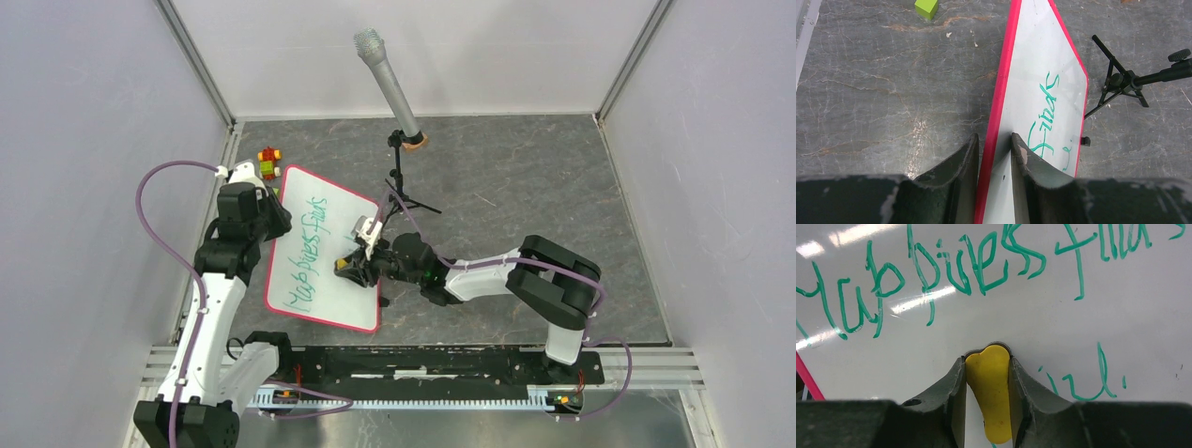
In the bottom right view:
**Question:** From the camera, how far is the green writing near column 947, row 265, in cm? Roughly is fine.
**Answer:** 14 cm from the camera.

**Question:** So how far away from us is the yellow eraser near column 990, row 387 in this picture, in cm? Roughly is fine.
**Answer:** 14 cm from the camera.

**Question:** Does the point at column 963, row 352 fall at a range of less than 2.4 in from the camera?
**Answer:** no

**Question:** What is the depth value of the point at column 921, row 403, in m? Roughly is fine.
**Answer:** It's 0.07 m away.

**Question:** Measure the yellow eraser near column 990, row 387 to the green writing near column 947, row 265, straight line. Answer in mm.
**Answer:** Roughly 87 mm.

